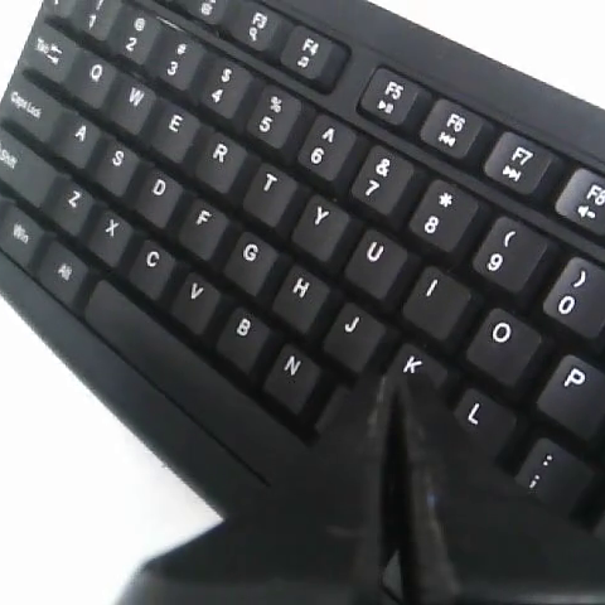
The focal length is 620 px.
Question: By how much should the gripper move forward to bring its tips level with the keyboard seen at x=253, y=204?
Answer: 71 mm

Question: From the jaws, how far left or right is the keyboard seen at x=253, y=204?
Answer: left by 38 mm

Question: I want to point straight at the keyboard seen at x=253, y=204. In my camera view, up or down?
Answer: up

